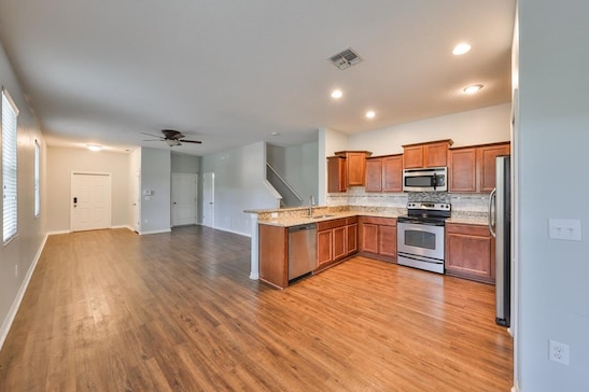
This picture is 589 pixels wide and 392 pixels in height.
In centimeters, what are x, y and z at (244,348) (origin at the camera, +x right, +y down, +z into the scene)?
(-42, 133, 218)

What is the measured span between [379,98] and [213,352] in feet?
12.0

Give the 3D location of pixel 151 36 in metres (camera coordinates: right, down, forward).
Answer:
(-1.26, -1.44, 2.20)

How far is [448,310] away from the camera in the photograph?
2683 mm

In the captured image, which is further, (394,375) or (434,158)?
(434,158)

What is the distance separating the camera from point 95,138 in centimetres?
655

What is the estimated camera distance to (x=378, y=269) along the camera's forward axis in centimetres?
406

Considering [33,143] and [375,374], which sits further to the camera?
[33,143]

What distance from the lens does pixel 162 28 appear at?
2090mm

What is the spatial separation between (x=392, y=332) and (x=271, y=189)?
497 cm

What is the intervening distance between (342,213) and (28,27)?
479cm

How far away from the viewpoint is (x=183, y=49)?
2.38 m

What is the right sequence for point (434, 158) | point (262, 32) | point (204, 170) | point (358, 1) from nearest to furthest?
1. point (358, 1)
2. point (262, 32)
3. point (434, 158)
4. point (204, 170)

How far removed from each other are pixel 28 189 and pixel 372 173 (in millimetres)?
5981

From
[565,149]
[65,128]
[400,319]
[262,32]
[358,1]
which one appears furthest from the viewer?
[65,128]

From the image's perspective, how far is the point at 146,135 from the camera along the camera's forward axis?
19.9 feet

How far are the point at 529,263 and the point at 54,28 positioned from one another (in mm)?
4048

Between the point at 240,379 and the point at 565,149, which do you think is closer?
the point at 565,149

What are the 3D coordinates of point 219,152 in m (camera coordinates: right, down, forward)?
(-2.62, -1.57, 8.73)

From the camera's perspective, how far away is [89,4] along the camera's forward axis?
1.84 m

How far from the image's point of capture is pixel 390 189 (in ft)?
15.7

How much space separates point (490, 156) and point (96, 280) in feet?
21.0

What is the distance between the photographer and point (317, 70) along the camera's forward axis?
270cm
